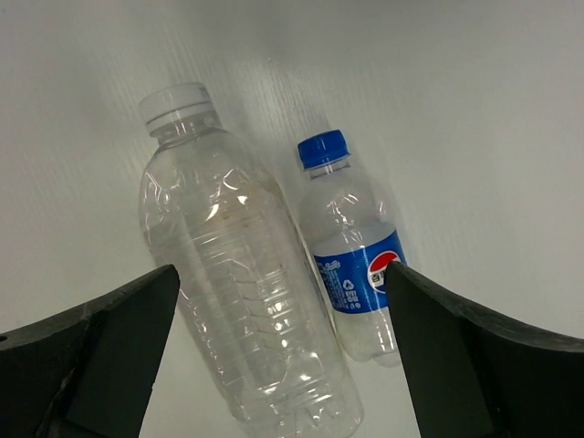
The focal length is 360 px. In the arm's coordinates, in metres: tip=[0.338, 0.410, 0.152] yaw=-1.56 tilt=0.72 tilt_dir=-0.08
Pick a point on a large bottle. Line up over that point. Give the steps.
Large bottle: at (242, 301)
Going straight down, the gripper lands at: (276, 240)
Error right in the picture ≈ -0.020 m
Error up in the picture ≈ -0.034 m
Picture right, in the arm's axes = (cos(yaw), sin(yaw)) = (cos(-1.56), sin(-1.56)) = (0.011, -1.000)
Picture up, in the arm's axes = (-sin(yaw), cos(yaw)) = (1.000, 0.011)
Move = error right * picture right + error up * picture up = -0.020 * (0.011, -1.000) + (-0.034) * (1.000, 0.011) = (-0.034, 0.020) m
Goal = tip + move = (0.338, 0.410) + (-0.034, 0.020) = (0.304, 0.430) m
Length of the move = sqrt((-0.034)^2 + 0.020^2) = 0.039 m
Lined up before moving (within 0.02 m)? 0.039 >= 0.02, so no
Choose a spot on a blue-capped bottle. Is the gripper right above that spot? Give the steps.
Blue-capped bottle: at (351, 265)
Going straight down, the gripper lands at: (276, 240)
Error right in the picture ≈ 0.045 m
Error up in the picture ≈ -0.017 m
Picture right, in the arm's axes = (cos(yaw), sin(yaw)) = (cos(-1.56), sin(-1.56)) = (0.011, -1.000)
Picture up, in the arm's axes = (-sin(yaw), cos(yaw)) = (1.000, 0.011)
Move = error right * picture right + error up * picture up = 0.045 * (0.011, -1.000) + (-0.017) * (1.000, 0.011) = (-0.017, -0.045) m
Goal = tip + move = (0.338, 0.410) + (-0.017, -0.045) = (0.321, 0.365) m
Length of the move = sqrt((-0.017)^2 + (-0.045)^2) = 0.048 m
Lined up (within 0.02 m)? 0.048 >= 0.02, so no
